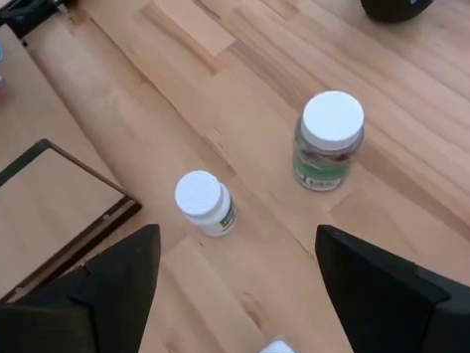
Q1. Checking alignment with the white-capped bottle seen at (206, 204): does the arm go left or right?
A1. To grasp the white-capped bottle seen at (206, 204), the jaws have to slide left.

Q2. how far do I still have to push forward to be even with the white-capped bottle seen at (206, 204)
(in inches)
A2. The axial distance from the jaws to the white-capped bottle seen at (206, 204) is 6.8 in.

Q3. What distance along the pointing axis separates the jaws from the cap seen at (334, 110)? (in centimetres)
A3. Along where the gripper points, the separation between its tips and the cap seen at (334, 110) is 18.4 cm.

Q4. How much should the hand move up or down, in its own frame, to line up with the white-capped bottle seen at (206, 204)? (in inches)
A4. In gripper coordinates, the vertical correction needed to align with the white-capped bottle seen at (206, 204) is 2.6 in down.

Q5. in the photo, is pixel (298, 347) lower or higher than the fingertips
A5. In the photo, pixel (298, 347) appears lower than the fingertips.

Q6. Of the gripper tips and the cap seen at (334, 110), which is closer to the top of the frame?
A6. The cap seen at (334, 110) is nearer the top of the frame than the gripper tips.

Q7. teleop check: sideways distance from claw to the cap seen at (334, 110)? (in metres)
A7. The left/right displacement of the cap seen at (334, 110) relative to the tool tip is 0.094 m to the right.

